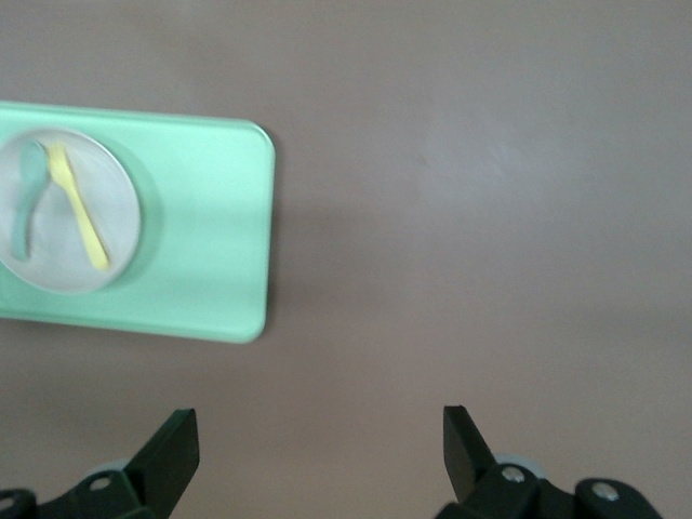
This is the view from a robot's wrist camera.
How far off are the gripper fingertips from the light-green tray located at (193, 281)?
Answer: Something like 40.3 centimetres.
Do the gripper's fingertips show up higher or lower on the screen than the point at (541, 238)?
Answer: In the camera image, the gripper's fingertips appear lower than the point at (541, 238).
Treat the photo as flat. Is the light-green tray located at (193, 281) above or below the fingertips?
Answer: The light-green tray located at (193, 281) appears above the fingertips in the photo.
